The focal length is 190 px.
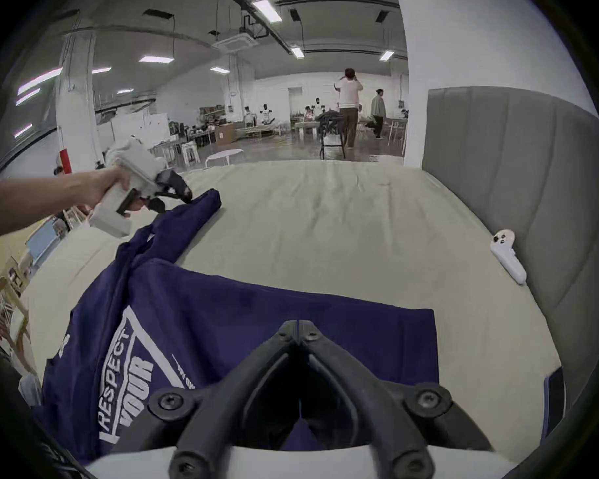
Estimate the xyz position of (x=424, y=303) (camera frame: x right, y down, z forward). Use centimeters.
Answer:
(16.7, 8.5, 20.5)

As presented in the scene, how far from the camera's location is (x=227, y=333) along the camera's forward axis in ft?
0.589

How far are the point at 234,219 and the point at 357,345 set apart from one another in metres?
0.349

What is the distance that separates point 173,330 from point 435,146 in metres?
0.936

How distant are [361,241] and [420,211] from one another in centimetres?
21.3

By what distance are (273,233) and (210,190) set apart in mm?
237

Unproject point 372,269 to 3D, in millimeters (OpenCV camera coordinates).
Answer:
(110, 45, 263)

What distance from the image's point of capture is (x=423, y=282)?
0.763 ft

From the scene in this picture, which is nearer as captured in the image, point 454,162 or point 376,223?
point 376,223

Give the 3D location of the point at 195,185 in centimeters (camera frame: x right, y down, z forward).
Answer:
(-42.2, -22.1, 66.5)

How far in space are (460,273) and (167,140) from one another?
19.337 ft

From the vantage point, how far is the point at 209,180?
0.682m

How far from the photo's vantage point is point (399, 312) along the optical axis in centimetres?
18.6

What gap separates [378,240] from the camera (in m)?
0.318

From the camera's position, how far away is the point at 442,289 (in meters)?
0.216

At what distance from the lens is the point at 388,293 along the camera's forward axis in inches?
8.90

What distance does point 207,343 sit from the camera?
0.170 meters

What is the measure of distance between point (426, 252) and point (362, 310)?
7.31 inches

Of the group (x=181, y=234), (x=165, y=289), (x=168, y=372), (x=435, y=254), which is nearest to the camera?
(x=168, y=372)

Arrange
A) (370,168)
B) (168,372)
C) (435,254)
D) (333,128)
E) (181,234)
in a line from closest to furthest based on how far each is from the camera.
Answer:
1. (168,372)
2. (435,254)
3. (181,234)
4. (370,168)
5. (333,128)

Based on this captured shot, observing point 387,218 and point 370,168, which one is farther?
point 370,168

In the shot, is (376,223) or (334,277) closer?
(334,277)

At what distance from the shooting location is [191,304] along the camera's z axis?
0.664 feet
